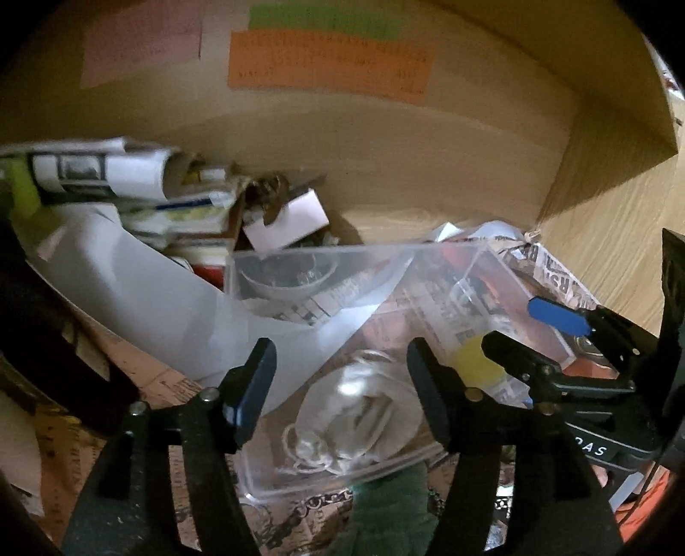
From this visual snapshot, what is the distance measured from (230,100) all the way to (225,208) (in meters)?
0.127

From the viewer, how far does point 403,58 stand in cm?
19.6

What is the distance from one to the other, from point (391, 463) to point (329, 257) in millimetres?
157

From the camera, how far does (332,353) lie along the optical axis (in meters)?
0.220

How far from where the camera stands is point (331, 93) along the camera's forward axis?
214 millimetres

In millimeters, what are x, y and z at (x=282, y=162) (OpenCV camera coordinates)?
(-63, -120, 254)

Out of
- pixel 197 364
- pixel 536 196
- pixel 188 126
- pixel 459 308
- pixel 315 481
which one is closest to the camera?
pixel 315 481

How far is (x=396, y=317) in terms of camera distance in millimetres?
261

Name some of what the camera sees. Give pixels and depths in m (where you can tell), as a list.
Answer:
- white sheet (141, 291): 0.138 m
- clear plastic bin (492, 273)
- white drawstring pouch (355, 410)

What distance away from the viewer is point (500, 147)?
11.39 inches

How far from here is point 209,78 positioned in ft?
0.560

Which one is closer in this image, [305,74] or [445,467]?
[445,467]

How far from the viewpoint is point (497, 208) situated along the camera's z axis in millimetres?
368

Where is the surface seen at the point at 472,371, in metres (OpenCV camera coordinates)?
(0.126, 0.091, 0.219)

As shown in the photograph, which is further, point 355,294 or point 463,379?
point 355,294

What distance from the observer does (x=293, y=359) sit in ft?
0.686

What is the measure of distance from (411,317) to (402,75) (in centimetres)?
25.8
